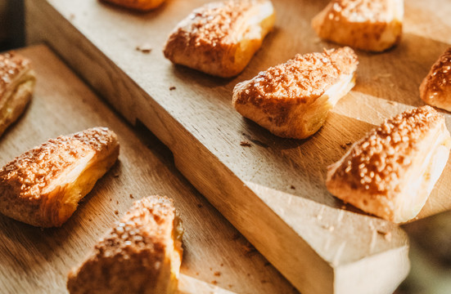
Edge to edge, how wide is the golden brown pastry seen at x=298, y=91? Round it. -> Somewhere near 5 cm.
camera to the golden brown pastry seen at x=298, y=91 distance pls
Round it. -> The golden brown pastry seen at x=298, y=91 sits about 42 cm away.
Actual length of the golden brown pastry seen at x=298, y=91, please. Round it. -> My estimate is 8 cm.
